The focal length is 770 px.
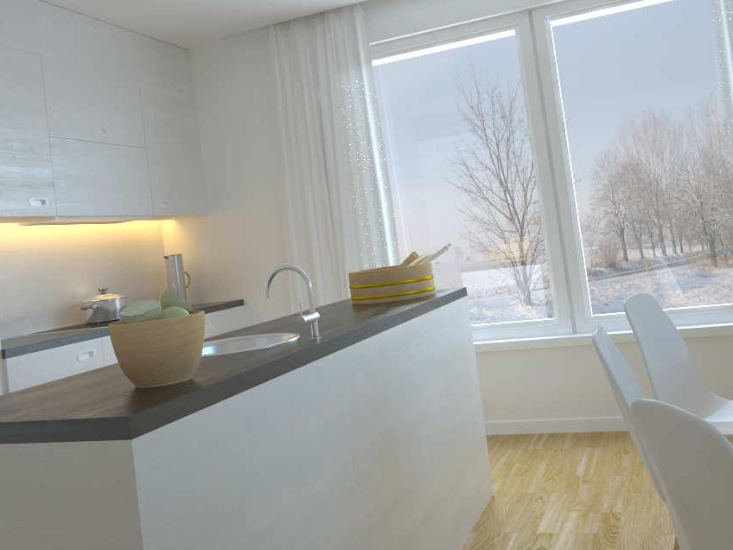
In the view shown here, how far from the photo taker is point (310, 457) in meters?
1.95

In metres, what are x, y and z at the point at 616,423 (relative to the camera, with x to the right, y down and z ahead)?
(1.39, 0.82, 4.36)

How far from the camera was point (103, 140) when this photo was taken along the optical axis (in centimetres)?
430

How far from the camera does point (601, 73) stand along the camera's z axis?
4324 millimetres

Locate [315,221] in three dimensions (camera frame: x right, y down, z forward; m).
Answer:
(-0.32, -0.34, 4.87)

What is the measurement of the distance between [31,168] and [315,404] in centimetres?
252

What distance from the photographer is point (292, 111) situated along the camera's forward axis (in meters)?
4.89

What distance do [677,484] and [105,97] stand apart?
396cm

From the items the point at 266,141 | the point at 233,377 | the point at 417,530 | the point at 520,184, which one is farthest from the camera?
the point at 266,141

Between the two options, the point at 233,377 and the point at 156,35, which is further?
the point at 156,35

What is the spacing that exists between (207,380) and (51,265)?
3.13 metres

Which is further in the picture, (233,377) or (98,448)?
(233,377)

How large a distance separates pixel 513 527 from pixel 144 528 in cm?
214

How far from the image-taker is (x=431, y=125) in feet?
15.4

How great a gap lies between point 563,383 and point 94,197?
9.32 ft

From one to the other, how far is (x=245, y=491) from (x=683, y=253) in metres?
3.33

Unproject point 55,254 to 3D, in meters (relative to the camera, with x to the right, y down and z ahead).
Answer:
(-1.80, -0.12, 4.43)

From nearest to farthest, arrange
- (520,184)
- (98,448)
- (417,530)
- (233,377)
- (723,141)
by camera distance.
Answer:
(98,448)
(233,377)
(417,530)
(723,141)
(520,184)

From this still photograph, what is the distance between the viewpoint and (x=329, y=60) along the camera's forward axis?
15.6 ft

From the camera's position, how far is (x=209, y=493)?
1.53 metres

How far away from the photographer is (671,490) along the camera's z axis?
1231 mm

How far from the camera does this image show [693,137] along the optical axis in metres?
4.18
